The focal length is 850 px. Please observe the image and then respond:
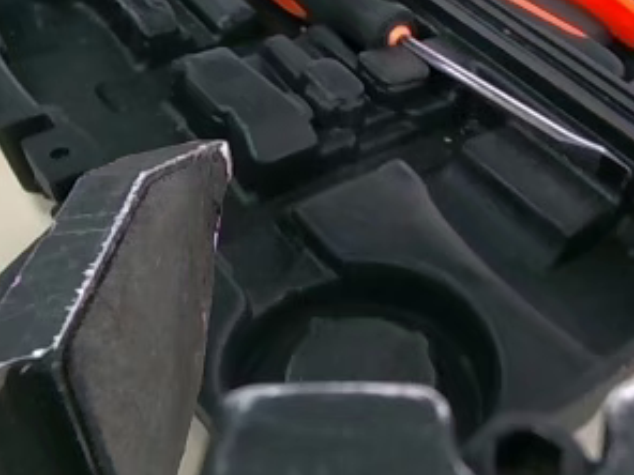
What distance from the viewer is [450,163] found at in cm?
24.1

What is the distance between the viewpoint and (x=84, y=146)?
0.734 ft

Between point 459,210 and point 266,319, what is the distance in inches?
2.53

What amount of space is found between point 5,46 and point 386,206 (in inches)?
5.74

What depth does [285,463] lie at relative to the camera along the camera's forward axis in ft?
0.164

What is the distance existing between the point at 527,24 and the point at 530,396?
140 millimetres

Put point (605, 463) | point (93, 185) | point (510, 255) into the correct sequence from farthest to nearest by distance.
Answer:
1. point (510, 255)
2. point (93, 185)
3. point (605, 463)

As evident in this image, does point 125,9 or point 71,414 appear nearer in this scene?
point 71,414

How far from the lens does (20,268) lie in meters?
0.071

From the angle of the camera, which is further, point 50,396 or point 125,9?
point 125,9

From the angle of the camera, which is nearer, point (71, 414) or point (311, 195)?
point (71, 414)

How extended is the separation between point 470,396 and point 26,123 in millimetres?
133

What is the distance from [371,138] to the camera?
24.6 centimetres

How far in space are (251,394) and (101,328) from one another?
0.058 feet

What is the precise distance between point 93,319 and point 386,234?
0.476 ft

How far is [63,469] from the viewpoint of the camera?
0.066 m

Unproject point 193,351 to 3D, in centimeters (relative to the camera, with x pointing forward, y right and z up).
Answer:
(8.9, -1.2, -1.1)

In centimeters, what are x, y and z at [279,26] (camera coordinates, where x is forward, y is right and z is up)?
(29.3, -1.3, 7.4)

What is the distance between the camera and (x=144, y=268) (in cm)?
7.6

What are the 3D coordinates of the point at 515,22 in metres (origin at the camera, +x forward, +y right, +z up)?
(0.268, 0.066, 0.072)

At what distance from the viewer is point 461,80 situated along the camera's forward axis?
0.825 ft

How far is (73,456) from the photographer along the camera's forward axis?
0.215 ft

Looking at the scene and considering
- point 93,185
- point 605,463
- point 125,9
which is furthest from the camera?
point 125,9
